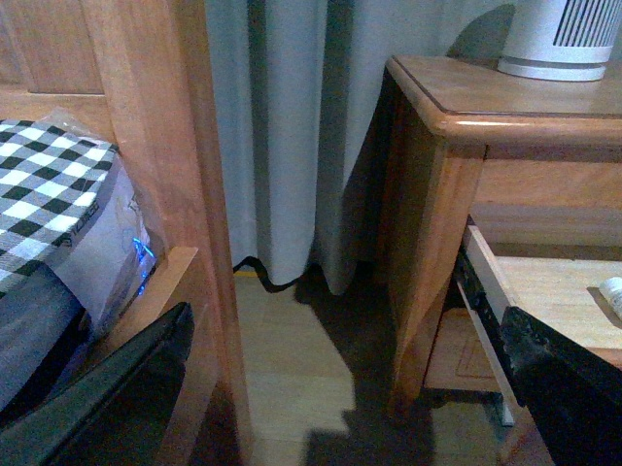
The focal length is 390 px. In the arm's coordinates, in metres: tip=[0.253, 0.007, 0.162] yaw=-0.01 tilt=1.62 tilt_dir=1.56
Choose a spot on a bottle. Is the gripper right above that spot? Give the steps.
Bottle: at (612, 297)
Where the gripper would land: below the image
Offset right in the image ≈ 0.277 m
Offset up in the image ≈ 0.211 m
Image right, in the arm's axes = (cos(yaw), sin(yaw)) = (cos(-0.01), sin(-0.01)) = (1.000, -0.010)
Image up, in the arm's axes = (-sin(yaw), cos(yaw)) = (0.010, 1.000)
Move = offset right × image right + offset up × image up = 0.277 × (1.000, -0.010) + 0.211 × (0.010, 1.000) = (0.279, 0.208) m
Goal = tip + move = (0.253, 0.007) + (0.279, 0.208) = (0.532, 0.215) m
Distance to move = √(0.279² + 0.208²) = 0.348 m
Lined up (within 0.02 m)? 0.348 ≥ 0.02, so no
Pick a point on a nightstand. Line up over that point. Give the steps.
Nightstand: at (428, 214)
Where the gripper would land: below the image
Offset right in the image ≈ 0.119 m
Offset up in the image ≈ 0.297 m
Image right, in the arm's axes = (cos(yaw), sin(yaw)) = (cos(-0.01), sin(-0.01)) = (1.000, -0.010)
Image up, in the arm's axes = (-sin(yaw), cos(yaw)) = (0.010, 1.000)
Move = offset right × image right + offset up × image up = 0.119 × (1.000, -0.010) + 0.297 × (0.010, 1.000) = (0.122, 0.296) m
Goal = tip + move = (0.253, 0.007) + (0.122, 0.296) = (0.375, 0.303) m
Distance to move = √(0.122² + 0.296²) = 0.320 m
Lined up already (within 0.02 m)? 0.320 ≥ 0.02, so no
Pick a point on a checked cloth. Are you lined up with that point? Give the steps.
Checked cloth: at (49, 184)
Where the gripper would land: below the image
Offset right in the image ≈ -0.161 m
Offset up in the image ≈ 0.134 m
Image right, in the arm's axes = (cos(yaw), sin(yaw)) = (cos(-0.01), sin(-0.01)) = (1.000, -0.010)
Image up, in the arm's axes = (-sin(yaw), cos(yaw)) = (0.010, 1.000)
Move = offset right × image right + offset up × image up = -0.161 × (1.000, -0.010) + 0.134 × (0.010, 1.000) = (-0.160, 0.136) m
Goal = tip + move = (0.253, 0.007) + (-0.160, 0.136) = (0.093, 0.143) m
Distance to move = √((-0.160)² + 0.136²) = 0.210 m
Lined up (within 0.02 m)? 0.210 ≥ 0.02, so no
